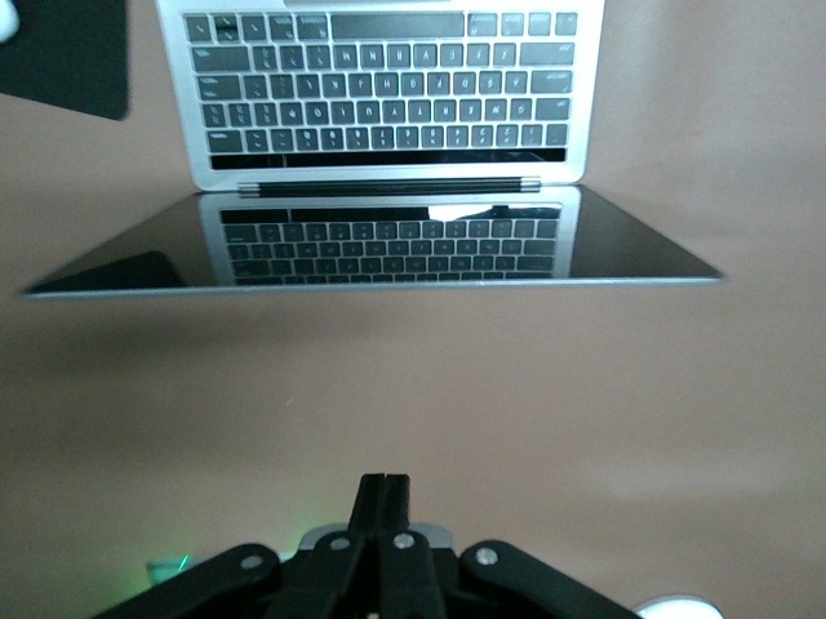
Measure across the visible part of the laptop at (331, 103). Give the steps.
Physical span ~ 30.5 cm
Endpoints: (178, 103), (591, 103)
Apparent span = 591 - 178 = 413 px
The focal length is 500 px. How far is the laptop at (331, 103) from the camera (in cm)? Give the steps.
Depth = focal length * physical span / apparent span = 500 * 30.5 / 413 = 36.9 cm
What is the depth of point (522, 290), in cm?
43.7
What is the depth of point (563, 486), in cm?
53.5
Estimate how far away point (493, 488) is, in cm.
53.2
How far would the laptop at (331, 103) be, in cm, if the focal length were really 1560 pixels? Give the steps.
Depth = focal length * physical span / apparent span = 1560 * 30.5 / 413 = 115.2 cm
